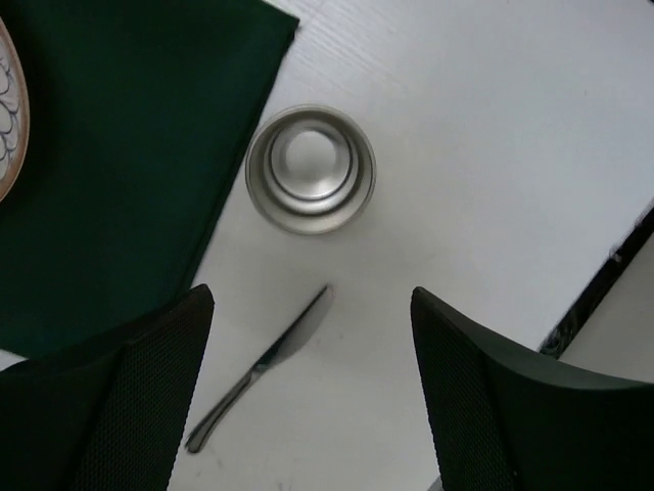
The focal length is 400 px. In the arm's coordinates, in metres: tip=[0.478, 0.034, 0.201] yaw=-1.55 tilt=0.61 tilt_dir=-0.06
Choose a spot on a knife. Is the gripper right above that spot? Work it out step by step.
Knife: pixel (293, 338)
Where the gripper would land: (308, 224)
Offset right in the image ≈ -0.014 m
Offset up in the image ≈ -0.120 m
Image right, in the arm's axes = (cos(yaw), sin(yaw)) = (cos(-1.55), sin(-1.55)) = (0.021, -1.000)
Image up, in the arm's axes = (-sin(yaw), cos(yaw)) = (1.000, 0.021)
Move = offset right × image right + offset up × image up = -0.014 × (0.021, -1.000) + (-0.120) × (1.000, 0.021) = (-0.120, 0.011) m
Goal = tip + move = (0.478, 0.034) + (-0.120, 0.011) = (0.358, 0.045) m
Length of the move = √((-0.120)² + 0.011²) = 0.121 m
Lined up (within 0.02 m)? 0.121 ≥ 0.02, so no
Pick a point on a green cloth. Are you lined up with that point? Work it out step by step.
Green cloth: pixel (148, 89)
Where the gripper would land: (308, 224)
Offset right in the image ≈ -0.115 m
Offset up in the image ≈ 0.089 m
Image right, in the arm's axes = (cos(yaw), sin(yaw)) = (cos(-1.55), sin(-1.55)) = (0.021, -1.000)
Image up, in the arm's axes = (-sin(yaw), cos(yaw)) = (1.000, 0.021)
Move = offset right × image right + offset up × image up = -0.115 × (0.021, -1.000) + 0.089 × (1.000, 0.021) = (0.087, 0.117) m
Goal = tip + move = (0.478, 0.034) + (0.087, 0.117) = (0.565, 0.151) m
Length of the move = √(0.087² + 0.117²) = 0.146 m
Lined up (within 0.02 m)? 0.146 ≥ 0.02, so no
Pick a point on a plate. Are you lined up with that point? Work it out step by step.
Plate: pixel (14, 106)
Where the gripper would land: (308, 224)
Offset right in the image ≈ -0.198 m
Offset up in the image ≈ 0.075 m
Image right, in the arm's axes = (cos(yaw), sin(yaw)) = (cos(-1.55), sin(-1.55)) = (0.021, -1.000)
Image up, in the arm's axes = (-sin(yaw), cos(yaw)) = (1.000, 0.021)
Move = offset right × image right + offset up × image up = -0.198 × (0.021, -1.000) + 0.075 × (1.000, 0.021) = (0.071, 0.200) m
Goal = tip + move = (0.478, 0.034) + (0.071, 0.200) = (0.549, 0.234) m
Length of the move = √(0.071² + 0.200²) = 0.212 m
Lined up (within 0.02 m)? 0.212 ≥ 0.02, so no
